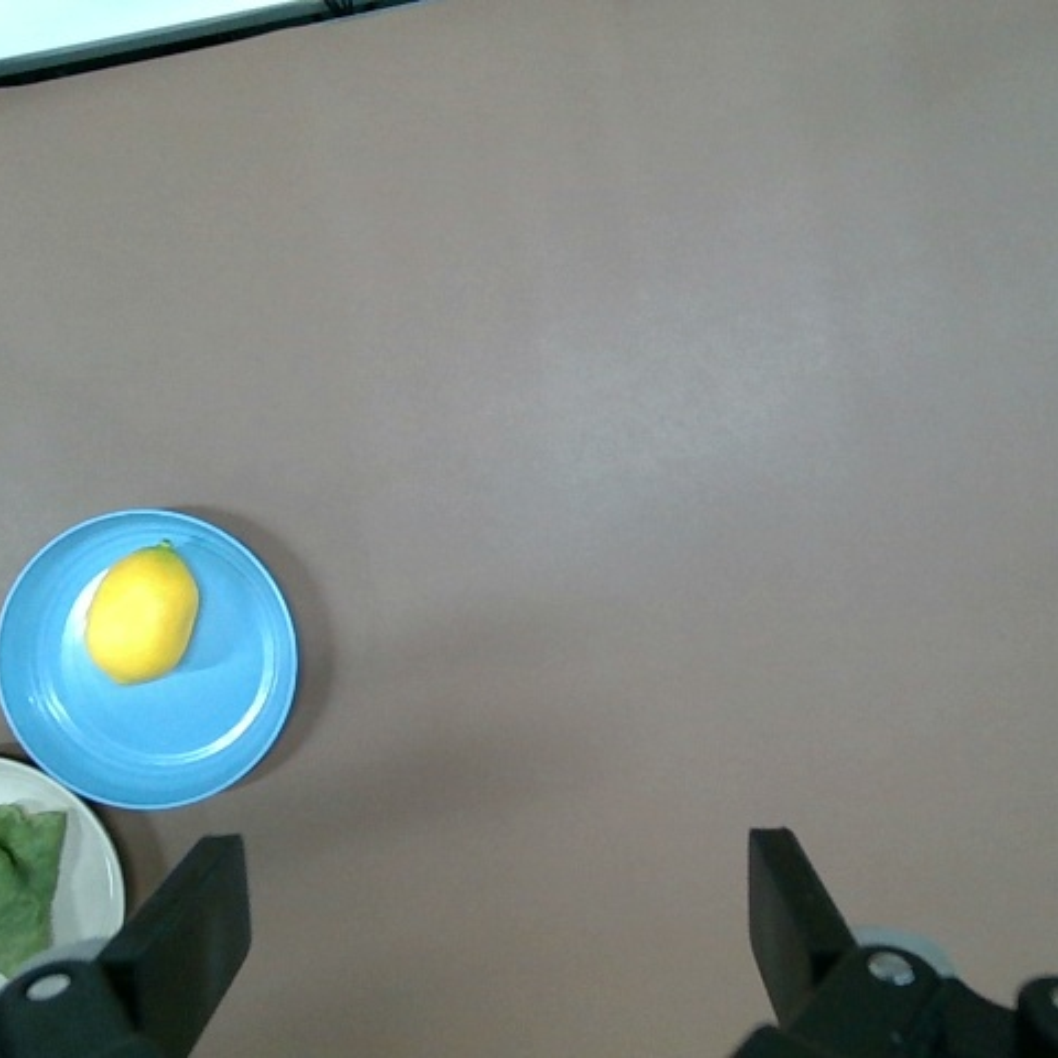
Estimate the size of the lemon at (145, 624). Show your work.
True size ≈ 7.4 cm
Edges: (115, 564), (169, 670)
Apparent size = √((169 - 115)² + (670 - 564)²) = 119 px
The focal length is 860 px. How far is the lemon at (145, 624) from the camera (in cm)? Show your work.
Distance = focal length · true size / apparent size = 860 · 7.4 / 119 = 53.5 cm
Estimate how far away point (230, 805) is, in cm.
58.6
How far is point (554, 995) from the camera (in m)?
0.59
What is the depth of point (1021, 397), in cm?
58.5
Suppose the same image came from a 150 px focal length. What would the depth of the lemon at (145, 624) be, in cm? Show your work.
Distance = focal length · true size / apparent size = 150 · 7.4 / 119 = 9.3 cm
